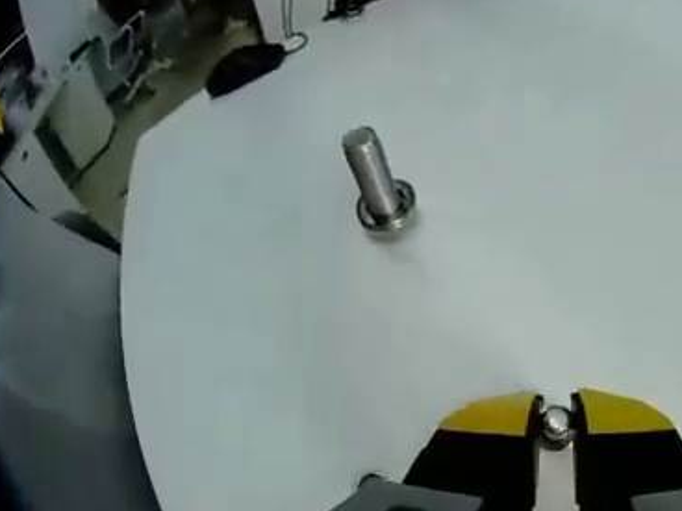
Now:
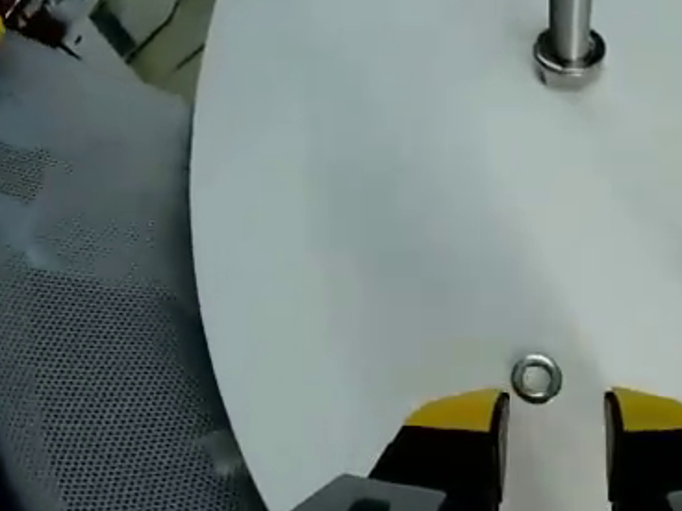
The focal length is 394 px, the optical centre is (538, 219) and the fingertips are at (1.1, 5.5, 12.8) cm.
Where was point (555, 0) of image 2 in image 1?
[356, 168]
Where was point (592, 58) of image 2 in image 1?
[404, 208]
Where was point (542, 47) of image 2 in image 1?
[363, 206]
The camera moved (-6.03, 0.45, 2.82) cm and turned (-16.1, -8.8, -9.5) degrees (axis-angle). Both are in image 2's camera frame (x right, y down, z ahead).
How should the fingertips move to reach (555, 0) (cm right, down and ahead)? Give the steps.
In image 1: (356, 168)
Lens distortion: too large to triangulate
Estimated depth: about 14.7 cm
Right of the camera: about 0.7 cm
Down from the camera: about -9.2 cm
From the fingertips = (right, down, depth) - fingertips = (0.7, -9.2, 14.7) - (1.1, 5.5, 12.8) = (-0.4, -14.7, 1.9) cm
If I closed now, would that point be between the fingertips? no
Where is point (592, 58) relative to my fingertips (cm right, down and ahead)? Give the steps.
In image 1: (404, 208)
Lens distortion: too large to triangulate
Estimated depth: about 17.6 cm
Right of the camera: about 2.6 cm
Down from the camera: about -7.7 cm
From the fingertips = (right, down, depth) - fingertips = (2.6, -7.7, 17.6) - (1.1, 5.5, 12.8) = (1.5, -13.2, 4.8) cm
If I closed now, would that point be between the fingertips? no
